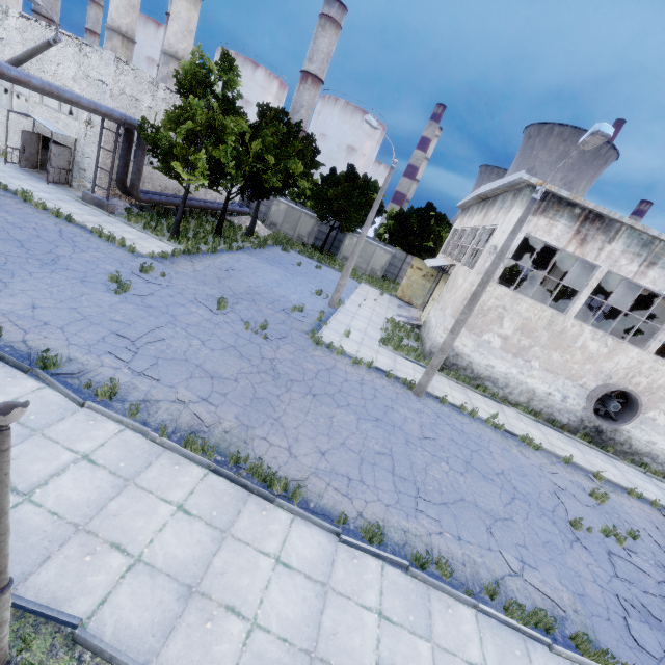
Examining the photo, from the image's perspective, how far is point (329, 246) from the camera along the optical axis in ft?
133

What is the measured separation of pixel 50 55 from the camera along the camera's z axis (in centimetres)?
1888

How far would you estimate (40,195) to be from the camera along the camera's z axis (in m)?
17.5

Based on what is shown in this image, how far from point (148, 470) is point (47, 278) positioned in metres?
8.48

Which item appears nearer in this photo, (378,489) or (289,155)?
(378,489)

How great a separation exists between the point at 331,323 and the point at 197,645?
14570 millimetres

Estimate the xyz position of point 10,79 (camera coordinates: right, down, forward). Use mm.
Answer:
(-12400, -9755, 12820)

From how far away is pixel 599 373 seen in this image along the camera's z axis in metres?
16.8

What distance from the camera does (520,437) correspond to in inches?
572

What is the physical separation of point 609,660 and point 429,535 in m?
4.02

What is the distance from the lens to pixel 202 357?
1041cm

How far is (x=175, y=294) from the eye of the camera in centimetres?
1359

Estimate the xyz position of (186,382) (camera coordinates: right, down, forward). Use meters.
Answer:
(-3.99, 1.38, 9.09)

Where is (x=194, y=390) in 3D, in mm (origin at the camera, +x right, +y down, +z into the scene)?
(-3710, 1554, 8961)

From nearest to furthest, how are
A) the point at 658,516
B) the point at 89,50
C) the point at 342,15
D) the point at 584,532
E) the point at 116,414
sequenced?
the point at 116,414
the point at 584,532
the point at 658,516
the point at 89,50
the point at 342,15

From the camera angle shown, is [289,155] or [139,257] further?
[289,155]

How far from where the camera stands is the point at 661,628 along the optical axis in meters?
8.12

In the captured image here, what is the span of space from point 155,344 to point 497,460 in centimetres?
1235

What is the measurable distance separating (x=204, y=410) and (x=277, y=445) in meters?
2.05

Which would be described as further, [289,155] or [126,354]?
[289,155]

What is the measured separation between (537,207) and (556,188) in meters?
0.98

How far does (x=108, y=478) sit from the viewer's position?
5.97m

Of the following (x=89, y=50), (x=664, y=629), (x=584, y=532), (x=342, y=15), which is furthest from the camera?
(x=342, y=15)
